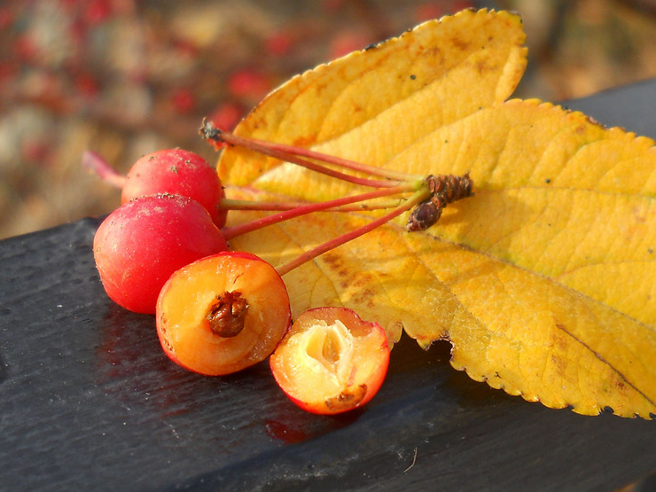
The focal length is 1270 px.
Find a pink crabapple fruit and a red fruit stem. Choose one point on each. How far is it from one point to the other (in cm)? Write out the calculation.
Pink crabapple fruit: at (152, 246), depth ≈ 11.8 cm
Red fruit stem: at (314, 158), depth ≈ 12.8 cm
Gap in the image plane ≈ 1.7 cm
Depth gap = 12.8 - 11.8 = 1.0 cm
Straight-line distance = √(gap in the image plane² + depth gap²) = √(1.7² + 1.0²) = 2.0 cm
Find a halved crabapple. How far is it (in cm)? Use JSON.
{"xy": [222, 313], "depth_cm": 11.2}
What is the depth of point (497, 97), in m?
0.129
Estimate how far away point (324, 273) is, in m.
0.123
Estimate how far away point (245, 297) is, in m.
0.114
